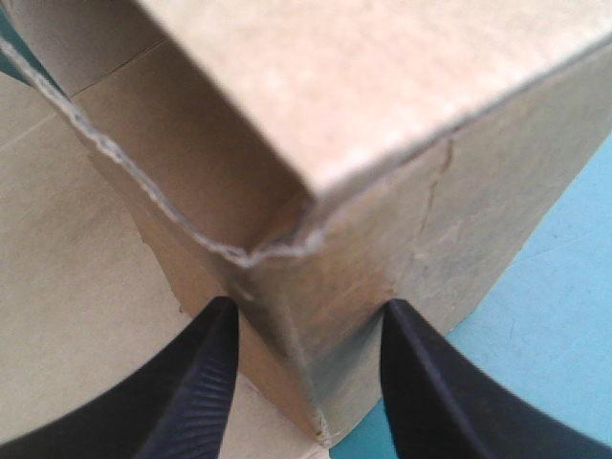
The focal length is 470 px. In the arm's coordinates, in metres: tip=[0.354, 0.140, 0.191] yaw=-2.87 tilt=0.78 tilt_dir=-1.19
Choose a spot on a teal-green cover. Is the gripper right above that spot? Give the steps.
Teal-green cover: at (545, 316)
Going straight down, the gripper lands at: (310, 331)
Gap right in the image ~ 0.106 m
Gap up in the image ~ 0.026 m
Image right, in the arm's axes = (cos(yaw), sin(yaw)) = (cos(-2.87), sin(-2.87)) = (-0.963, -0.268)
Image up, in the arm's axes = (-sin(yaw), cos(yaw)) = (0.268, -0.963)
Move = gap right * image right + gap up * image up = 0.106 * (-0.963, -0.268) + 0.026 * (0.268, -0.963) = (-0.095, -0.053) m
Target = tip + move = (0.354, 0.140) + (-0.095, -0.053) = (0.259, 0.087) m
Distance to move = sqrt((-0.095)**2 + (-0.053)**2) = 0.109 m
Lined up (within 0.02 m)? 0.109 >= 0.02, so no
